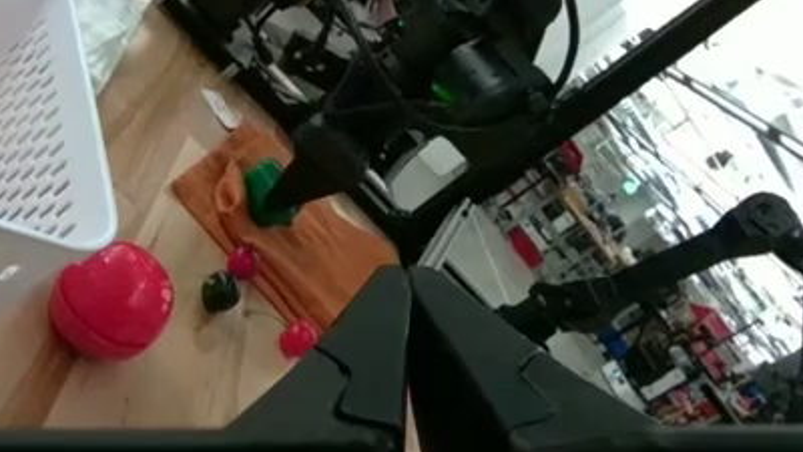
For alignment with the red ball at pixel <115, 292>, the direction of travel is left.
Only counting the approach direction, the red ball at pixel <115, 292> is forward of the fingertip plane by 163 mm.
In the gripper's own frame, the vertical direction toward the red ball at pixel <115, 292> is down.
